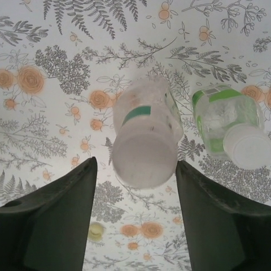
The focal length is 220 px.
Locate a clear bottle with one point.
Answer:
(146, 116)

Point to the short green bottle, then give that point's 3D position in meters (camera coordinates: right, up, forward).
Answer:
(222, 121), at (0.078, 0.013, 0.197)

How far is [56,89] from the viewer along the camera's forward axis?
0.332m

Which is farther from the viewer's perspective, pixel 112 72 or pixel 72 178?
pixel 112 72

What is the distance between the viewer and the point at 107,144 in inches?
14.01

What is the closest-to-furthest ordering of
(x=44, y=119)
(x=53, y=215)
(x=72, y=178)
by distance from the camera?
(x=53, y=215)
(x=72, y=178)
(x=44, y=119)

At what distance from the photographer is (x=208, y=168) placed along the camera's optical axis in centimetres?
35.3

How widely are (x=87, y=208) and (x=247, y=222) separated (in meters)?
0.090

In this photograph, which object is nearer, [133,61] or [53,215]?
[53,215]

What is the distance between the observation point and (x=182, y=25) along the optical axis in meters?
0.284

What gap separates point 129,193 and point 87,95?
17.8 centimetres

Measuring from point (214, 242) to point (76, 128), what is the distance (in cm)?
30.5

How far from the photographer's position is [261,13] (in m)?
0.270

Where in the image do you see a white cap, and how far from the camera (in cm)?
(248, 147), 16.6 cm

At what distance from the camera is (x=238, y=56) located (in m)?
0.290

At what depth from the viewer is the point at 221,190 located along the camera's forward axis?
0.091 meters

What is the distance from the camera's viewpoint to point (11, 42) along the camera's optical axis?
314 millimetres

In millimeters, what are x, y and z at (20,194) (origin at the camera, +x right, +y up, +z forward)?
(-212, -109, 411)

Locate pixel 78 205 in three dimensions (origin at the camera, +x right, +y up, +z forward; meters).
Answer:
(-0.027, -0.033, 0.104)

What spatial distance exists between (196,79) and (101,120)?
5.97 inches
